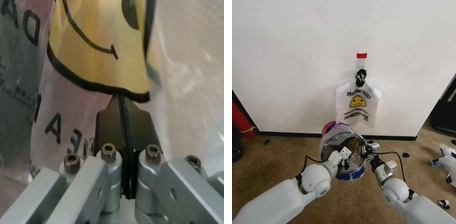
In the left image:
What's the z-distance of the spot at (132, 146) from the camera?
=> 9.9 cm
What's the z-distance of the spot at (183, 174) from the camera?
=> 7.3 cm
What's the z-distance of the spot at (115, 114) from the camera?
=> 12.5 cm
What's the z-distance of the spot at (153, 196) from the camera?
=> 9.2 cm
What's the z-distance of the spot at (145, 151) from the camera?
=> 9.6 cm
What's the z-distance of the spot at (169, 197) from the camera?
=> 7.9 cm
